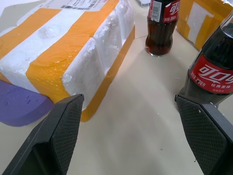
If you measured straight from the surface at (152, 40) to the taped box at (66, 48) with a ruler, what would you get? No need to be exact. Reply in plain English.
Estimated: 7 in.
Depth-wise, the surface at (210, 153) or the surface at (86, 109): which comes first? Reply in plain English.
The surface at (210, 153) is closer to the camera.
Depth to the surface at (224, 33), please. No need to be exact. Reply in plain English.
5 in or so.
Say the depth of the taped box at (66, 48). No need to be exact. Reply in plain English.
Roughly 7 in.
